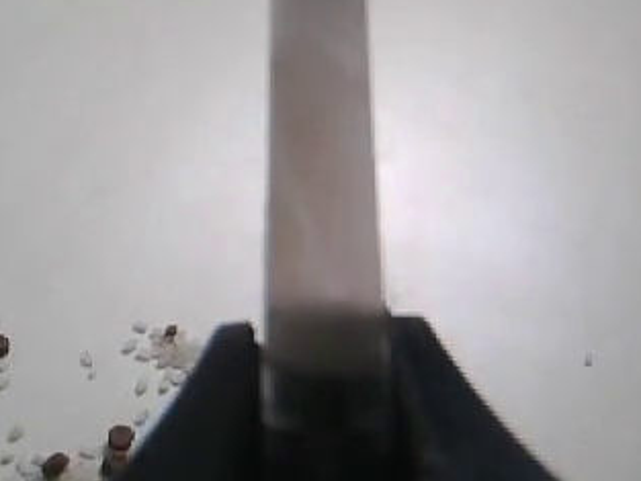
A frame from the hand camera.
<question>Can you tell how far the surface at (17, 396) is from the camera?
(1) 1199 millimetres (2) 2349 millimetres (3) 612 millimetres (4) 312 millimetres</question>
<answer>4</answer>
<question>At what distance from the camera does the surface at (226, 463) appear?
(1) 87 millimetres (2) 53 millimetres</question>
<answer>1</answer>
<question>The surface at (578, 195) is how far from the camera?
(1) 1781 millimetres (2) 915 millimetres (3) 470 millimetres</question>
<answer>3</answer>
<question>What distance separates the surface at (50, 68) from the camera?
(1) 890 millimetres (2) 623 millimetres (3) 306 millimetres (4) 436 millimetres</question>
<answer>4</answer>
